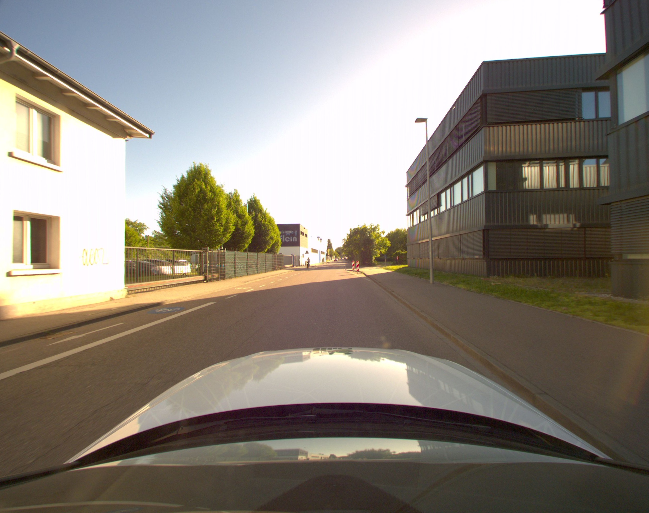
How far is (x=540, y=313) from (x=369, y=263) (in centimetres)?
4040

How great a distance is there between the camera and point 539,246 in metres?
12.4

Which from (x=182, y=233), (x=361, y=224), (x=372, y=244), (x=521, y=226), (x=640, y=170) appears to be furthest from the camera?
(x=361, y=224)

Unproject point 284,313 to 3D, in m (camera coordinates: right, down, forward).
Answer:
(-1.27, 1.66, 6.99)

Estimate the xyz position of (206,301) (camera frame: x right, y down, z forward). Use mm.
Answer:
(-4643, 1759, 9229)

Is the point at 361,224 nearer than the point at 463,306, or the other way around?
the point at 463,306

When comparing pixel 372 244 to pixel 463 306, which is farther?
pixel 372 244

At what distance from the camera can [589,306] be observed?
563cm

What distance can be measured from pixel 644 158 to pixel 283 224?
44.6 m

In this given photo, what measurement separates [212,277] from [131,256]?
597 cm

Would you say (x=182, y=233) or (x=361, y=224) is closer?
(x=182, y=233)

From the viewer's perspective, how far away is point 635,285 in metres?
6.15

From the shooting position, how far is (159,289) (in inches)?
508

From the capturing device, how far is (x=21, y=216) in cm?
663

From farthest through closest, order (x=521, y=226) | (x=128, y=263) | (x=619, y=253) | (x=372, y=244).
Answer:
(x=372, y=244) > (x=521, y=226) > (x=128, y=263) > (x=619, y=253)

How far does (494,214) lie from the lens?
1271cm

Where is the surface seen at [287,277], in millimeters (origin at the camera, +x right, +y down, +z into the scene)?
(-3579, 1894, 20858)

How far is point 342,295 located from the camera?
10206 millimetres

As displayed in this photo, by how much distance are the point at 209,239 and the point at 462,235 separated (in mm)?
16053

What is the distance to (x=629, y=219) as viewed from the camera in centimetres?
615

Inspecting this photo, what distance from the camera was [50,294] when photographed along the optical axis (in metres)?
7.01

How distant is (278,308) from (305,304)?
3.57 feet

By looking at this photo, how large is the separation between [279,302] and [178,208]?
423 inches
